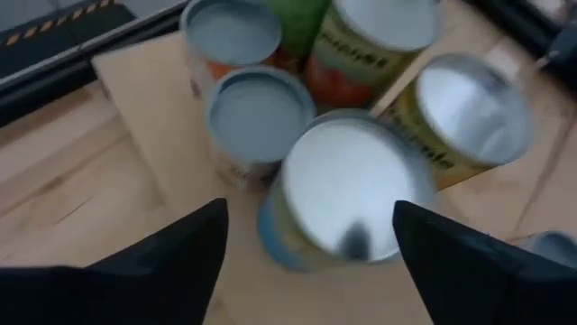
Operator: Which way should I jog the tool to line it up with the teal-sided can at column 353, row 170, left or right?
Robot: Right.
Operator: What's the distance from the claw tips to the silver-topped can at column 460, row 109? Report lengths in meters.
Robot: 0.100 meters.
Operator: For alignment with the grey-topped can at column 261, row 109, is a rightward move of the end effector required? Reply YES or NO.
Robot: NO.
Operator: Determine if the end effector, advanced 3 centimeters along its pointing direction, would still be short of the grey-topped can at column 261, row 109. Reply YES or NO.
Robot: YES.
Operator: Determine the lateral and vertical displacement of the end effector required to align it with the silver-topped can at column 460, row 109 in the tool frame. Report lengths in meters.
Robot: 0.077 meters to the right and 0.031 meters up.
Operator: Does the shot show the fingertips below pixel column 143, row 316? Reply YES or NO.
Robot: NO.
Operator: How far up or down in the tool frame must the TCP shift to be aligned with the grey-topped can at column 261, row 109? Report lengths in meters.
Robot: 0.027 meters up.
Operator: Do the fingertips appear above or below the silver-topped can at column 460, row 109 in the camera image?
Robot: Below.
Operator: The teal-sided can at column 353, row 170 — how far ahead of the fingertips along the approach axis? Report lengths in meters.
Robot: 0.019 meters.
